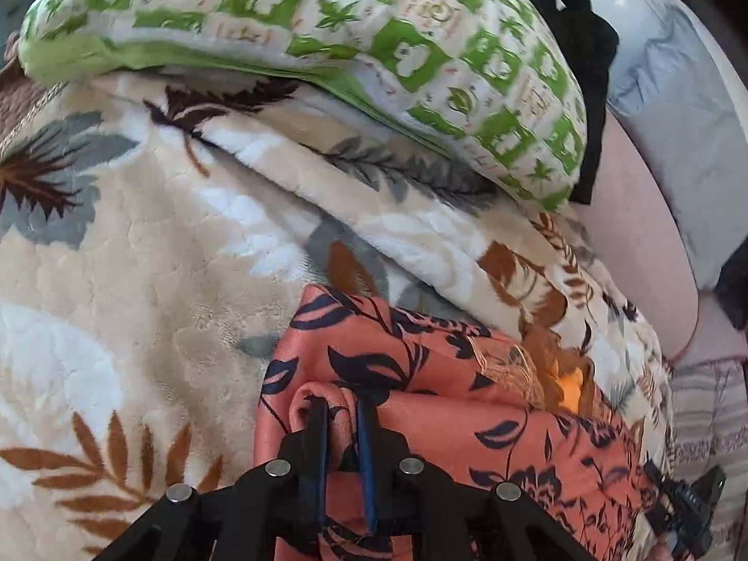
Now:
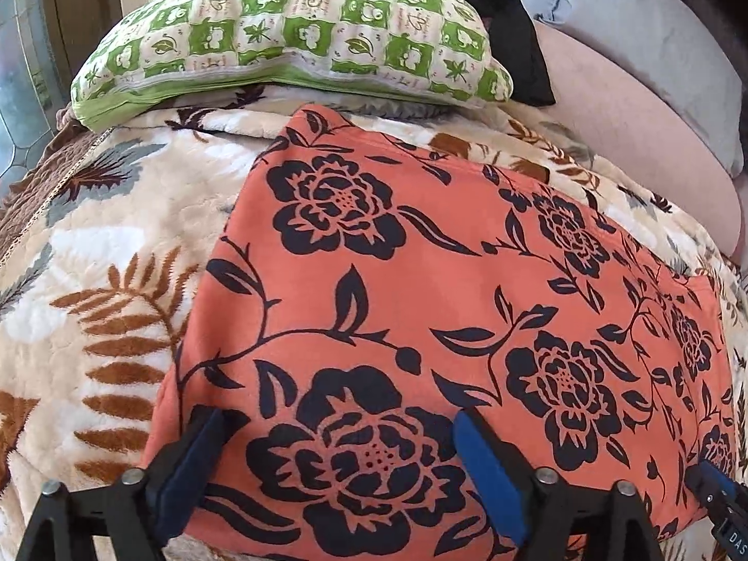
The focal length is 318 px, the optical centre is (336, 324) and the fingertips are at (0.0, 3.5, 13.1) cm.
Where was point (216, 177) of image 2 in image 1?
[220, 259]
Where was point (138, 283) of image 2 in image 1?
[139, 481]
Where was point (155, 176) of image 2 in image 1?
[120, 223]
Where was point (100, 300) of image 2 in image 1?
[79, 480]
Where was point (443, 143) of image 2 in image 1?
[491, 260]
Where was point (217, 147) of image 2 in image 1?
[223, 194]
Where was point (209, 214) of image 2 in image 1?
[219, 354]
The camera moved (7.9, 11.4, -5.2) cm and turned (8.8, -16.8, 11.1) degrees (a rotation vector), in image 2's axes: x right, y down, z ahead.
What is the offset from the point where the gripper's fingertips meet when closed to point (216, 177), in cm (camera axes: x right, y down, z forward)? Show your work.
In image 1: (220, 259)
Lens distortion: too large to triangulate
Estimated depth ≈ 21.3 cm
Right of the camera ≈ -9.3 cm
Down from the camera ≈ -11.3 cm
Offset = (right, down, depth) − fingertips = (-9.3, -11.3, 21.3) − (0.0, 3.5, 13.1) = (-9.3, -14.8, 8.2) cm
Between the fingers? no
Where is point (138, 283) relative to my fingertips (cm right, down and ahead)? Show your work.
In image 1: (139, 481)
Lens distortion: too large to triangulate
Estimated depth ≈ 16.0 cm
Right of the camera ≈ -11.7 cm
Down from the camera ≈ -2.4 cm
Offset = (right, down, depth) − fingertips = (-11.7, -2.4, 16.0) − (0.0, 3.5, 13.1) = (-11.7, -5.9, 2.9) cm
Between the fingers? no
